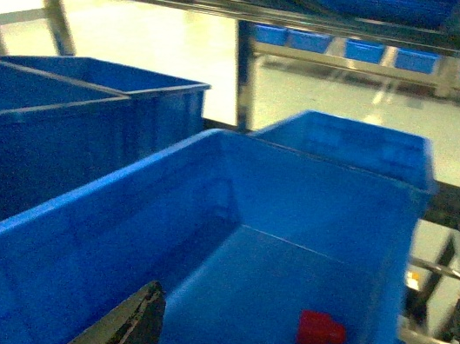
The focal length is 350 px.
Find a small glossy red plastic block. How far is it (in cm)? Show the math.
Pixel: (320, 332)
Edges: (298, 326), (345, 335)
Size in the image = sqrt((345 - 298)^2 + (335 - 326)^2) = 48 px
True size: about 5.9 cm
Distance = focal length * true size / size in the image = 350 * 5.9 / 48 = 43.0 cm
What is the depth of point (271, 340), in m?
0.43
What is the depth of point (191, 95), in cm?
96.3
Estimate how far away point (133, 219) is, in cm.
42.1
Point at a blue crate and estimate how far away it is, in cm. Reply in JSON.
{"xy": [256, 232], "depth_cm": 60.8}
